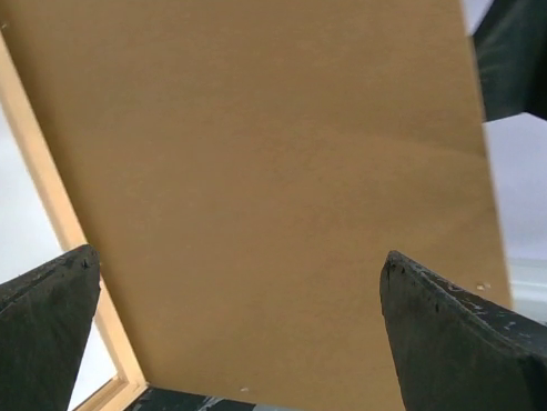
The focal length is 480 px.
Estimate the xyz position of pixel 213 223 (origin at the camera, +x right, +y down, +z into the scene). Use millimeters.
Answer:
(-36, 11, 283)

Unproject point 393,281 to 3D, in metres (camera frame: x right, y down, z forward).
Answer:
(0.034, 0.021, 0.136)

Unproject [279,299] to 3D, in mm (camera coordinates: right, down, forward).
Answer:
(3, 55, 281)

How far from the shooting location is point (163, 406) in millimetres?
435

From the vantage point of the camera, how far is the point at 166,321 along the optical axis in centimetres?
34.9

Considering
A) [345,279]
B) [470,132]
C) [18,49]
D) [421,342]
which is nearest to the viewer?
[421,342]

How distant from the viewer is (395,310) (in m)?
0.134

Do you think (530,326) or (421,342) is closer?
(530,326)

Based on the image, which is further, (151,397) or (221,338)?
(151,397)

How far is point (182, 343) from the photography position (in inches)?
13.80

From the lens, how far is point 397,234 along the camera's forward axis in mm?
223

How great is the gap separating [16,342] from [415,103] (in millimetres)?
162

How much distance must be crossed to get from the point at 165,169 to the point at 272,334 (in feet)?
0.394

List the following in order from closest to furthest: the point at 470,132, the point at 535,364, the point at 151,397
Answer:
the point at 535,364 → the point at 470,132 → the point at 151,397

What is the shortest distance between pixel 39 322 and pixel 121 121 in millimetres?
202

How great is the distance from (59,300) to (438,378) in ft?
0.296

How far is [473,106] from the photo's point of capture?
0.601 feet

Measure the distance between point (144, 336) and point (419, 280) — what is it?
1.000ft

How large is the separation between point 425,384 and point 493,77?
0.174 m

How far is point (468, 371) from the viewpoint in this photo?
0.289 ft

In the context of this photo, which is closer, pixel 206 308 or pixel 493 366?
pixel 493 366

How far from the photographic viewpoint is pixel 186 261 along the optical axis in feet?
1.014

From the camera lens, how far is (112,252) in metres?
0.350
